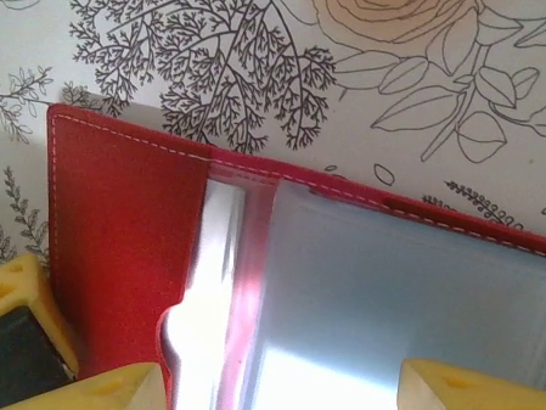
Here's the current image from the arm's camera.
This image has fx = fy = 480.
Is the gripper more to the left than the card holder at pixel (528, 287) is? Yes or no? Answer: yes
